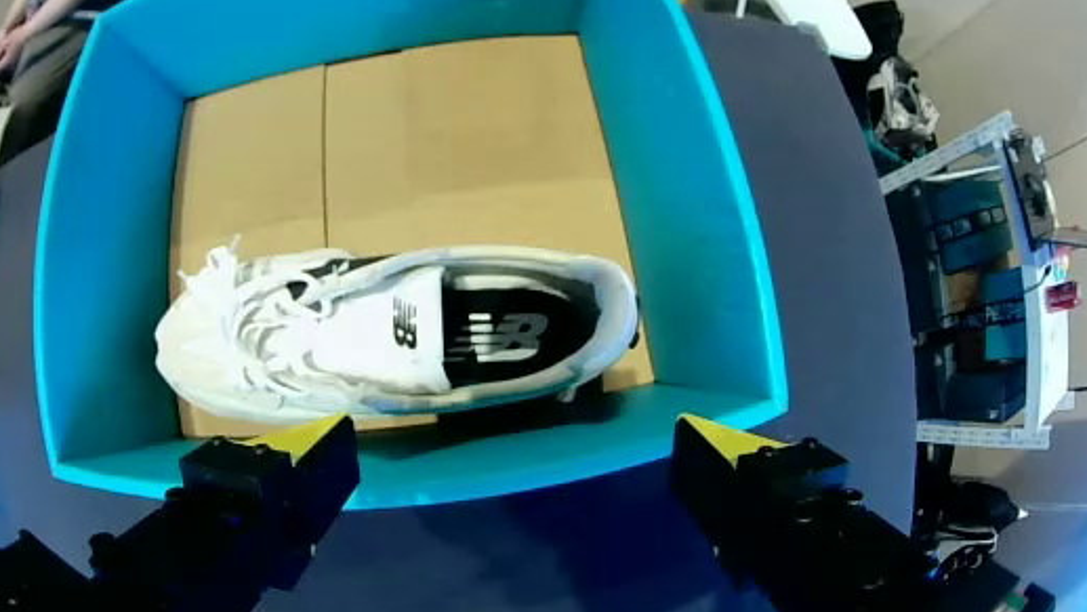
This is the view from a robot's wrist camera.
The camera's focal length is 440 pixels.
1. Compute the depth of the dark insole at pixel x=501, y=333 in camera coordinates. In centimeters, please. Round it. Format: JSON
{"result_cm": 24}
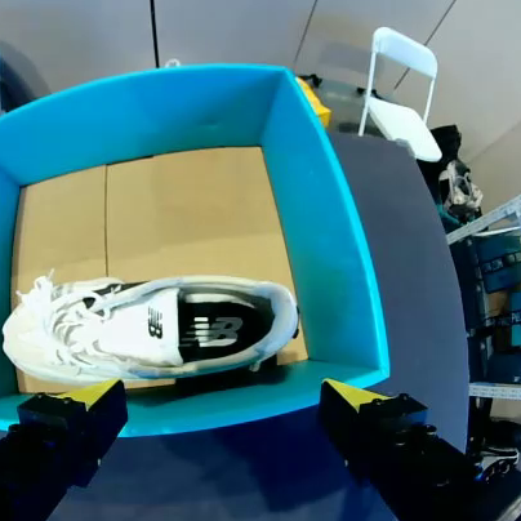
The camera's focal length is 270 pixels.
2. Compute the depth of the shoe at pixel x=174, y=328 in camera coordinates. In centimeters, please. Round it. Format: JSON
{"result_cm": 18}
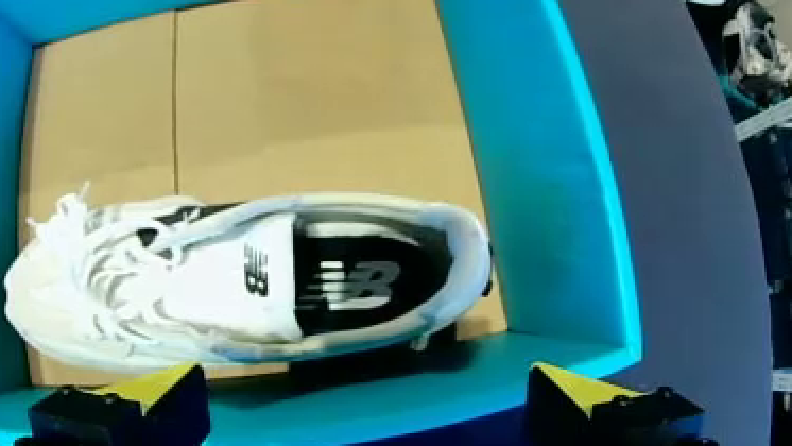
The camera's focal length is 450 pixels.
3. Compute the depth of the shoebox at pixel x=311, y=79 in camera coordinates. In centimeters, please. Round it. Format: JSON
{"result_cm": 31}
